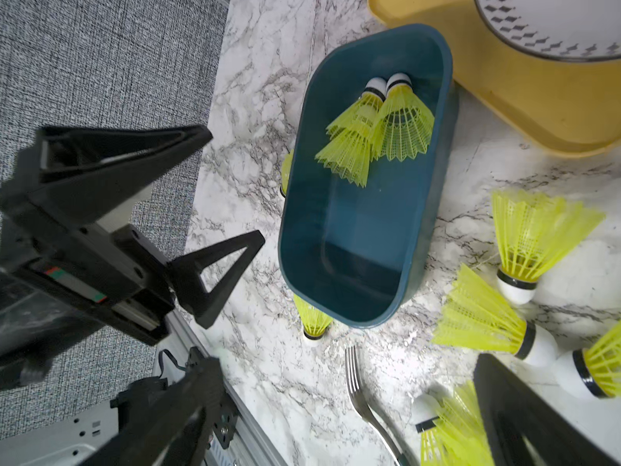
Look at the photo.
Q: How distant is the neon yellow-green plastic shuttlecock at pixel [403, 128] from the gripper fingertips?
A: I'd put it at 232 mm.
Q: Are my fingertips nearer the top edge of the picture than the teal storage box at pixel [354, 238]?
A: No.
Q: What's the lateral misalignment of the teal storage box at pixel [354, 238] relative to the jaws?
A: 7 mm right.
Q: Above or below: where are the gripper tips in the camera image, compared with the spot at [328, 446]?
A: In the camera image, the gripper tips are above the spot at [328, 446].
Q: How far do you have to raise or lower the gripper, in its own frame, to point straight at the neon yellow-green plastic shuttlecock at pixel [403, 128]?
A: Move the gripper 52 mm up.
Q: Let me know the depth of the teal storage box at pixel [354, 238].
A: Around 313 mm.
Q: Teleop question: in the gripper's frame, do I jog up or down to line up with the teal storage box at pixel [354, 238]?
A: Go down.
